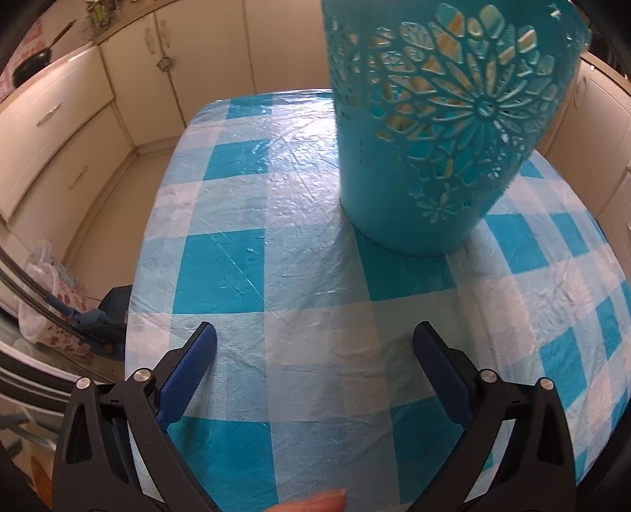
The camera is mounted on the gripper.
<question>how far away is the point at (302, 68) from the camera in this shot
Report lengths in centimetres. Digits only.</question>
<answer>71.7</answer>
<question>Depth comparison between the point at (370, 452) and the point at (249, 316): which is farther?</question>
<answer>point at (249, 316)</answer>
<question>Which has the larger depth value, the point at (135, 190) or the point at (239, 386)?</question>
<answer>point at (135, 190)</answer>
<question>Estimate the distance between the camera and the point at (414, 338). Report lengths in centimetres. Digits only.</question>
<answer>10.7</answer>
<question>Give me the depth of the point at (399, 317). Report lengths in centimetres. Digits only.</question>
<answer>11.9</answer>
